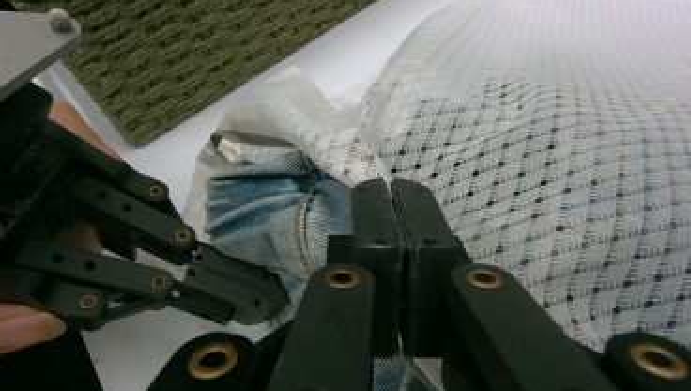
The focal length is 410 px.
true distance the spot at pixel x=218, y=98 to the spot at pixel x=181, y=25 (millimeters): 63
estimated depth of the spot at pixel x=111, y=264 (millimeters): 144
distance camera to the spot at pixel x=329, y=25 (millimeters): 361
